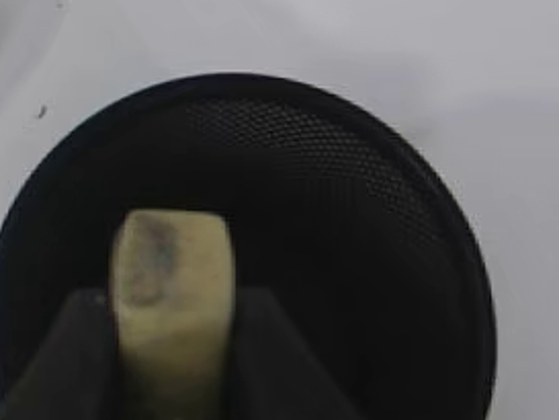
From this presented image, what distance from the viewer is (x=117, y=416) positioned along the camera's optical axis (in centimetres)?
10.3

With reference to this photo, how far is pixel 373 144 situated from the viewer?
17.9 centimetres

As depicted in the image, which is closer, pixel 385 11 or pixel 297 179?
pixel 297 179

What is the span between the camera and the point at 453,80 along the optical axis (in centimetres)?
28.6

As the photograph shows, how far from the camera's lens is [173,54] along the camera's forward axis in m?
0.282

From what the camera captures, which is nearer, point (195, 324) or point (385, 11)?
point (195, 324)

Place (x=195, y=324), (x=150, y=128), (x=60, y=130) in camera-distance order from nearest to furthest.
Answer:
1. (x=195, y=324)
2. (x=150, y=128)
3. (x=60, y=130)

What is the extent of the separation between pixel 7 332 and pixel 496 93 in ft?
0.560

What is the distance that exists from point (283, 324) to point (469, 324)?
70 millimetres

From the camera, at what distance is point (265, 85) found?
17.7 cm

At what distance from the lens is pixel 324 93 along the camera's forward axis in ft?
0.585

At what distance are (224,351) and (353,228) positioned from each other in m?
0.089

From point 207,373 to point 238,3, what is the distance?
19.8 cm

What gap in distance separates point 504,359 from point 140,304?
0.605 feet

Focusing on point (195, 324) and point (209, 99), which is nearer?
point (195, 324)

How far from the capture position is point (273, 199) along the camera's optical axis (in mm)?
191

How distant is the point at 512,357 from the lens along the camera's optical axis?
0.270 meters

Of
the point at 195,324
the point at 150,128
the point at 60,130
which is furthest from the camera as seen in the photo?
the point at 60,130

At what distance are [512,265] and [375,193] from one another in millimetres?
103

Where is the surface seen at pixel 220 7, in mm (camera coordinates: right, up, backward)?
(-17, 58, -286)

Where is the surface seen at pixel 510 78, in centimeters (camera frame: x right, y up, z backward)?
(6.4, 3.7, -28.8)

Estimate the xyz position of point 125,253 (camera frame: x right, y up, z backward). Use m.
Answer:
(-0.017, -0.005, -0.110)

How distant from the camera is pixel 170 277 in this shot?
0.106m
